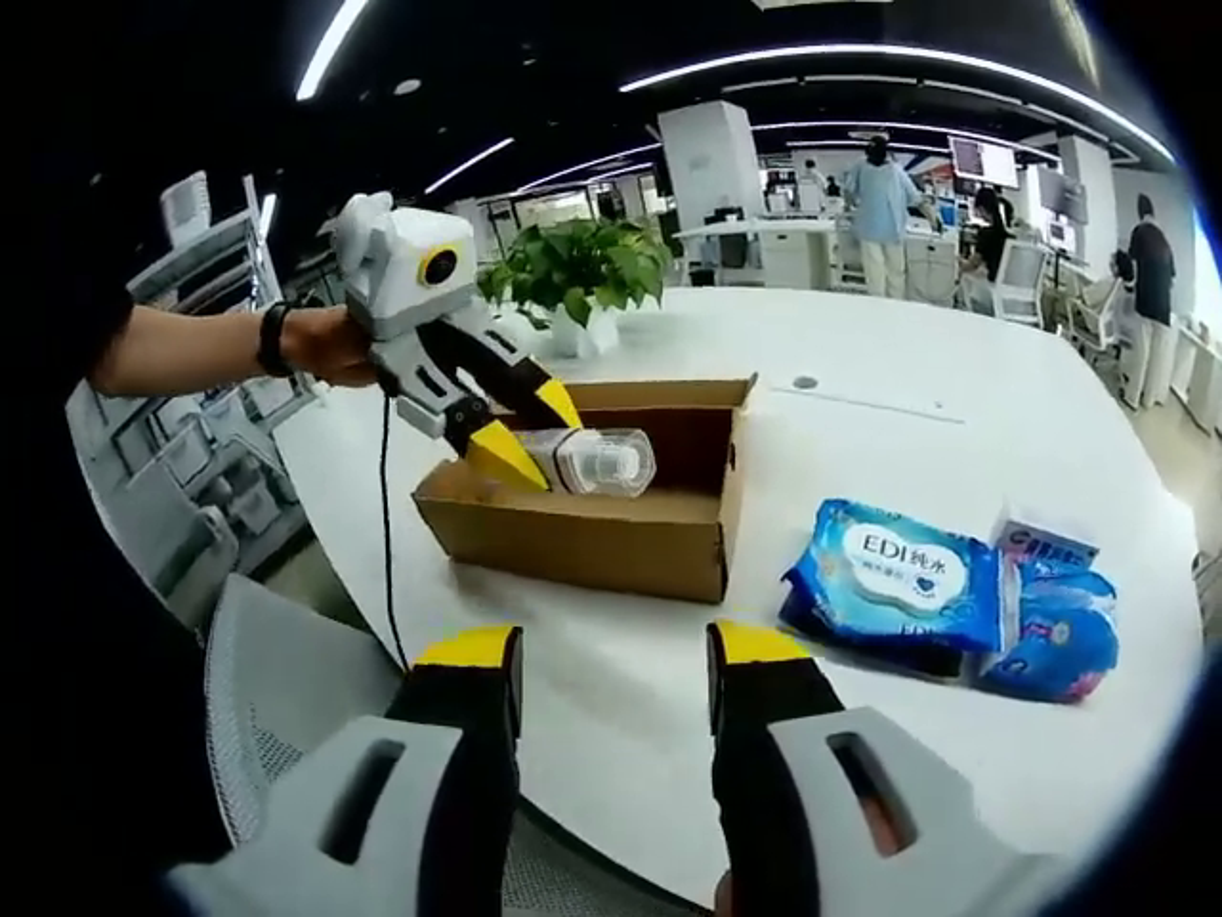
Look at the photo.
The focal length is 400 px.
To decrease the gap between the blue soft pack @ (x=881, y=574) and the bottle @ (x=608, y=463) by moving only the blue soft pack, do I sweep it right or left in the image?
1) right
2) left
-> 2
If y coordinates were measured upward from the bottom edge of the photo, which of the bottle @ (x=608, y=463) or the potted plant would have the larger y?
1) the potted plant
2) the bottle
-> 1
If they were exactly equal in size, which would fill more of the frame: the potted plant or the blue soft pack?
1) the potted plant
2) the blue soft pack
-> 2
To push the blue soft pack away from the potted plant, should I put my hand on the right or left side of the blue soft pack, as seen from the camera?
1) right
2) left
-> 2
In a nearest-first ordering of the blue soft pack and the potted plant by distance from the camera, would placing the potted plant first be correct or wrong?
1) correct
2) wrong
-> 2
